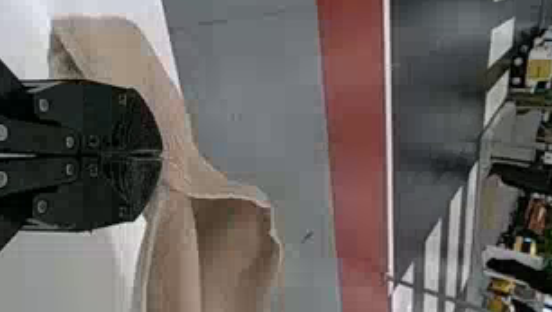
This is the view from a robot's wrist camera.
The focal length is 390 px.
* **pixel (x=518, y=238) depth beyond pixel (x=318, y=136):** 6.29 m
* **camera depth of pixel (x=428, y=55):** 3.54 m
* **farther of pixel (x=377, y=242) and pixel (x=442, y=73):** Pixel (x=442, y=73)
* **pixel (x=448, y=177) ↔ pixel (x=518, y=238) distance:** 5.31 m
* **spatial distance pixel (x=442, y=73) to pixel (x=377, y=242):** 1.95 m
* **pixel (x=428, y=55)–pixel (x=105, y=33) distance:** 3.61 m
